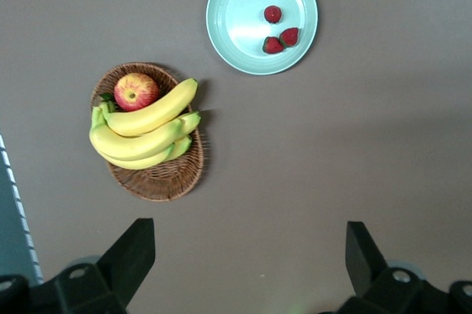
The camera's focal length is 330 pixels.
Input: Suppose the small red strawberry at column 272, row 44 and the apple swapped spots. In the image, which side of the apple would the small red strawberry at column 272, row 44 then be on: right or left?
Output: Left.
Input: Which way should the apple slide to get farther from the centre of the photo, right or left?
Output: Left.
